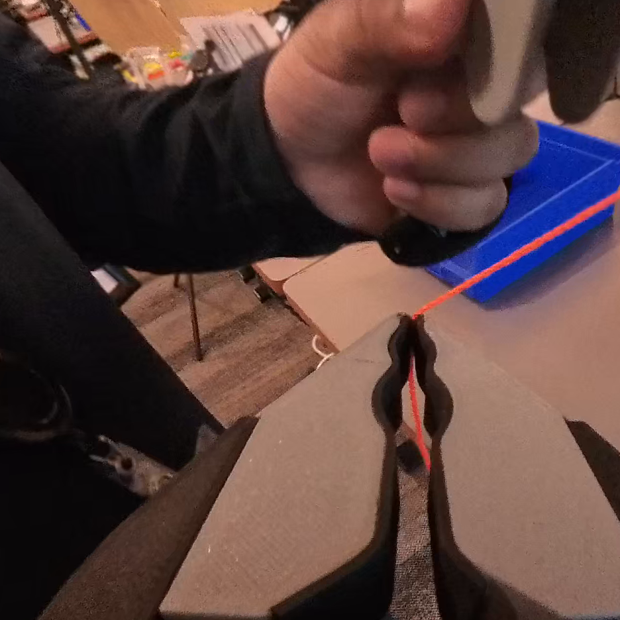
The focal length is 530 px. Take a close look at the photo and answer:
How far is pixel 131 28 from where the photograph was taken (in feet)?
6.203

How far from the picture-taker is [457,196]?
18.6cm

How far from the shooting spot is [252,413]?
1.789 m

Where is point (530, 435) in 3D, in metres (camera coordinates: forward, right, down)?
(0.085, 0.039, 0.022)

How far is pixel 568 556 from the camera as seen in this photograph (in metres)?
0.063

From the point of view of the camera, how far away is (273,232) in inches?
10.61

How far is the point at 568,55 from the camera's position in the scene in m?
0.144

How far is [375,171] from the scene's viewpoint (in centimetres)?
21.4

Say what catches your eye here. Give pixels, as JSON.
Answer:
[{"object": "red string", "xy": [573, 222]}]

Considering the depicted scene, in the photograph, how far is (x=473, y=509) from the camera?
2.83 inches

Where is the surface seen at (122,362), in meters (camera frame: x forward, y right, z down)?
(0.257, -0.079, 0.026)
